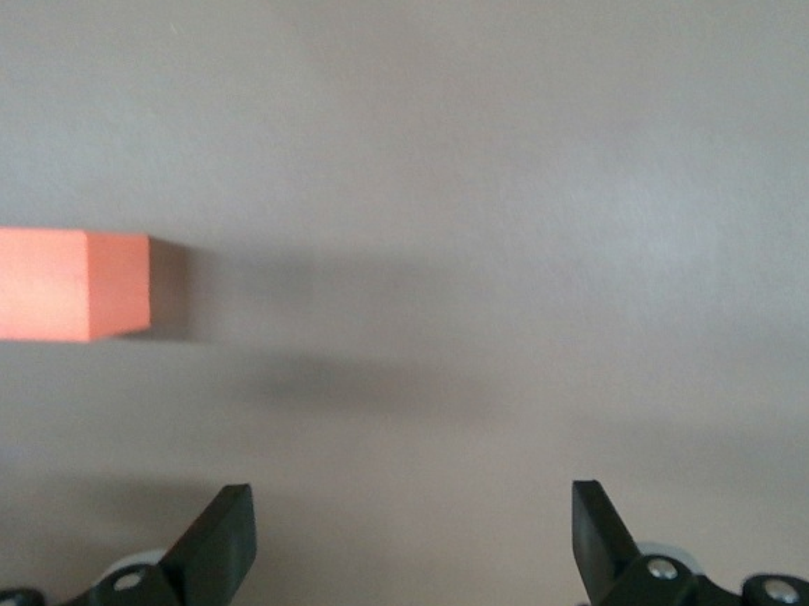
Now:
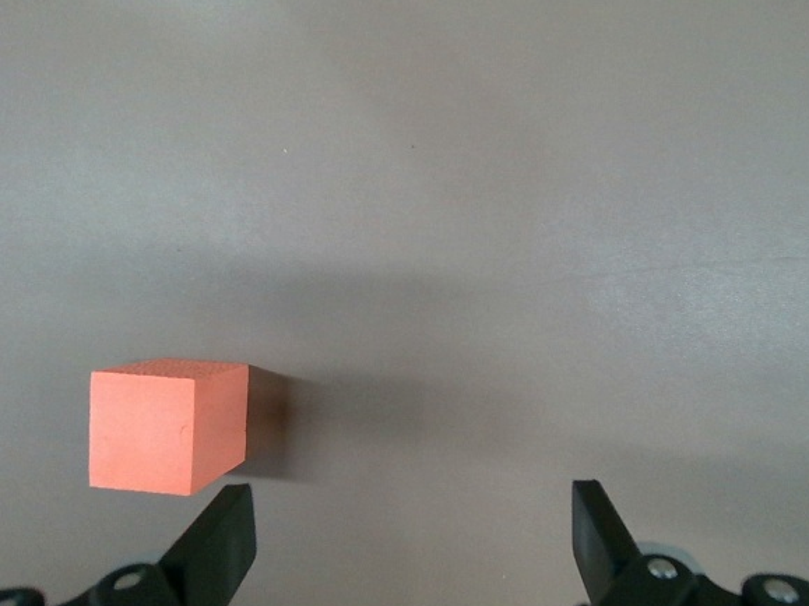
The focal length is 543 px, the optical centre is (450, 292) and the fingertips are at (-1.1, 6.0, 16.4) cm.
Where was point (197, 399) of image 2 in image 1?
[89, 252]
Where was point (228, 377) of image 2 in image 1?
[124, 240]
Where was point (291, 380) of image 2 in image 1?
[191, 249]
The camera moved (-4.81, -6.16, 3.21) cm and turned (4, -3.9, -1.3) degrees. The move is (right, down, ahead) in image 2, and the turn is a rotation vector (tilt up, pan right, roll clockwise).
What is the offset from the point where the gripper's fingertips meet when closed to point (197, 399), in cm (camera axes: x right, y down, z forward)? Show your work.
Match in image 1: (89, 252)
Lens distortion: small
Corrected for the turn = (89, 252) rotated by (-4, 3.9, 1.3) degrees = (142, 283)
Disparity in y = 283 − 399 = -116 px
Pixels from centre = 283 − 292 = -9 px
Depth = (focal length × move down − pixels from centre × move ahead) ÷ disparity = (543 × (-6.16) − (-9) × 3.21) ÷ (-116) = (-3344.88 − (-28.89)) ÷ (-116) = -3315.99 ÷ (-116) = 28.6 cm
Right of the camera = (x − centre x) × depth ÷ focal length = (197 − 450) × 28.6 ÷ 543 = -13.3 cm
Down from the camera = (y − centre y) × depth ÷ focal length = (399 − 292) × 28.6 ÷ 543 = 5.6 cm
Offset = (right, down, depth) − fingertips = (-13.3, 5.6, 28.6) − (-1.1, 6.0, 16.4) = (-12.2, -0.4, 12.2) cm
Is that point where the fingertips would close? no
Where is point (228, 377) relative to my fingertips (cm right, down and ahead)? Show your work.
Match in image 1: (124, 240)
Lens distortion: small
Corrected for the turn = (124, 240) rotated by (-4, 3.9, 1.3) degrees = (174, 273)
Disparity in y = 273 − 377 = -104 px
Pixels from centre = 273 − 292 = -19 px
Depth = (focal length × move down − pixels from centre × move ahead) ÷ disparity = (543 × (-6.16) − (-19) × 3.21) ÷ (-104) = (-3344.88 − (-60.99)) ÷ (-104) = -3283.89 ÷ (-104) = 31.6 cm
Right of the camera = (x − centre x) × depth ÷ focal length = (228 − 450) × 31.6 ÷ 543 = -12.9 cm
Down from the camera = (y − centre y) × depth ÷ focal length = (377 − 292) × 31.6 ÷ 543 = 4.9 cm
Offset = (right, down, depth) − fingertips = (-12.9, 4.9, 31.6) − (-1.1, 6.0, 16.4) = (-11.8, -1.1, 15.2) cm
Is that point where the fingertips would close? no
